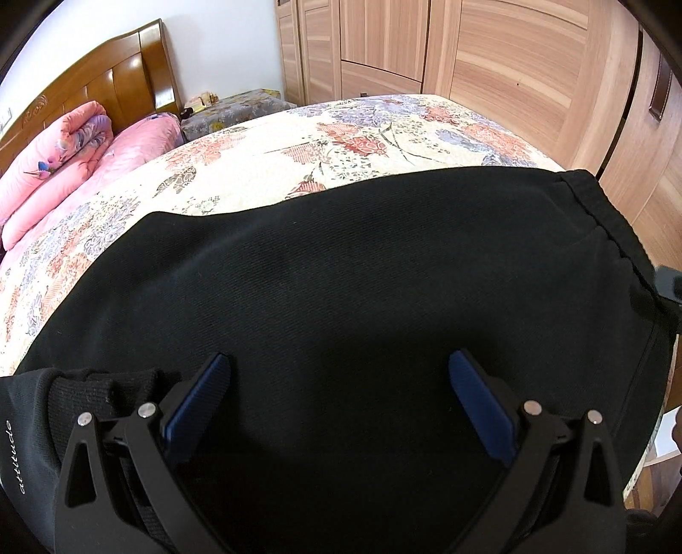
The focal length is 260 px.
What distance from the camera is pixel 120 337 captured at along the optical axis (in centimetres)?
11.2

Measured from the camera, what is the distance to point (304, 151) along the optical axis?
237 millimetres

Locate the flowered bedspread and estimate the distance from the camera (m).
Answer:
(384, 141), 0.246 m

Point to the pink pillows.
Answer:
(56, 163)

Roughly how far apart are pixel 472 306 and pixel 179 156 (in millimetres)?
359

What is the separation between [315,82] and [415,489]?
1.21 meters

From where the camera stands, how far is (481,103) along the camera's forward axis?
0.33 m

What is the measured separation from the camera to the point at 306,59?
829 mm

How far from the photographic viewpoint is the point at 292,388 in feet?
0.34

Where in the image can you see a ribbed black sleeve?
(65, 397)

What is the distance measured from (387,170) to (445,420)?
19.3 centimetres

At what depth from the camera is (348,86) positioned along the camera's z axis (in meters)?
0.67

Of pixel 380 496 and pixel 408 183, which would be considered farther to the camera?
pixel 408 183

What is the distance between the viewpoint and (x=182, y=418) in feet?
0.21

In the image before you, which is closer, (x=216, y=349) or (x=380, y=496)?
(x=380, y=496)

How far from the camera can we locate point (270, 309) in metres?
0.12

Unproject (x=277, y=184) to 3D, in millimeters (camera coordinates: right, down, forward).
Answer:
(-52, -80, 203)

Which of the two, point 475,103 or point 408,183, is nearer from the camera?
point 408,183

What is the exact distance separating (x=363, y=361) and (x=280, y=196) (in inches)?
5.61

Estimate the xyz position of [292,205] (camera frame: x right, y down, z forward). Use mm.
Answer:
(-29, -46, 152)
